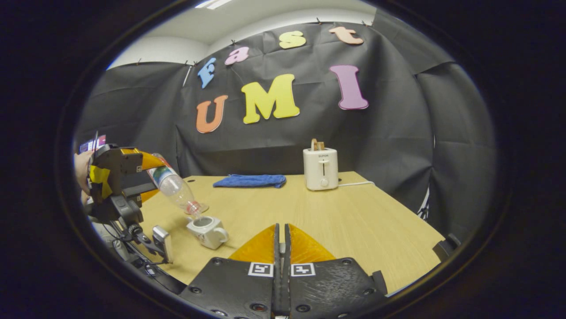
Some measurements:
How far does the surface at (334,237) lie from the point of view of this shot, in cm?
about 22.9 centimetres
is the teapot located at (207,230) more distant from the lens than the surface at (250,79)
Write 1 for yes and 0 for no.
0
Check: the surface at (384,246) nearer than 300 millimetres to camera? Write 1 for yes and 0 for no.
1
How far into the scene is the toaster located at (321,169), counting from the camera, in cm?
about 50.0 centimetres
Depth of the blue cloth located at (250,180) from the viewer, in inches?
about 25.8 inches
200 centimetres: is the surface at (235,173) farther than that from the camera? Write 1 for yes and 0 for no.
0
